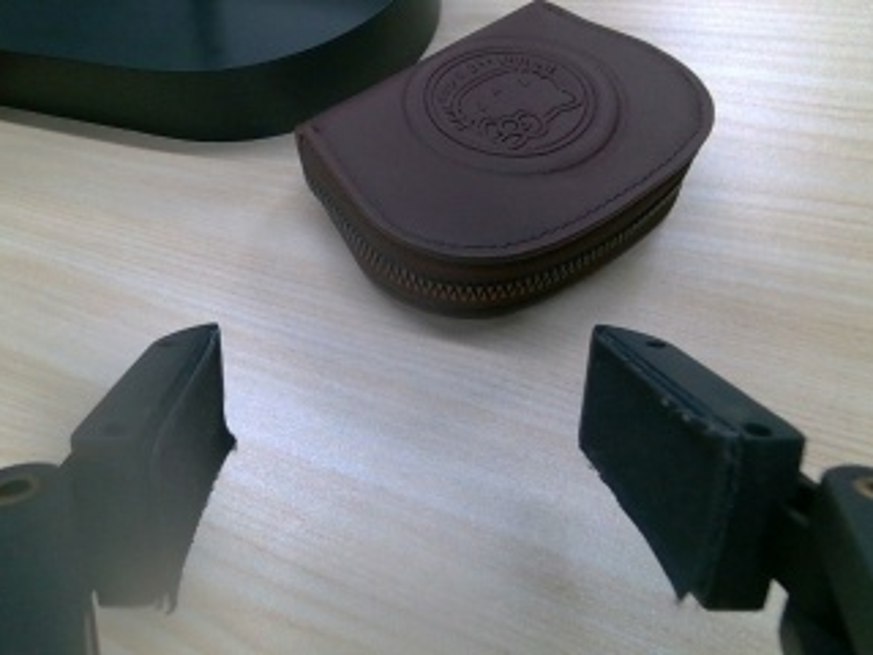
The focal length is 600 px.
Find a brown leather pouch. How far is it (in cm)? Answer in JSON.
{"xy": [495, 170], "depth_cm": 15.4}
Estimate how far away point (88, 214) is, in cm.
20.4
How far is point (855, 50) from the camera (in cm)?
19.8
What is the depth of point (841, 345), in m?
0.146
